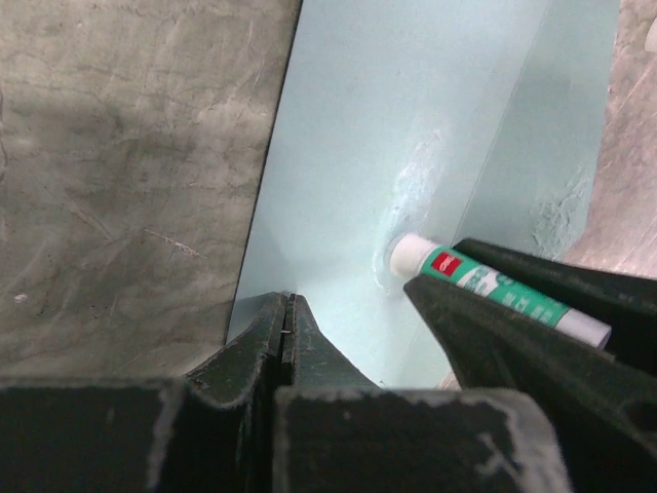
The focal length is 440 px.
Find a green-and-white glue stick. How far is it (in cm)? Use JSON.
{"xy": [418, 257], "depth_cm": 16.7}
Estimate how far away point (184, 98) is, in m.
0.10
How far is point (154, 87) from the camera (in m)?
0.10
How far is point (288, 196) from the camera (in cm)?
13.4
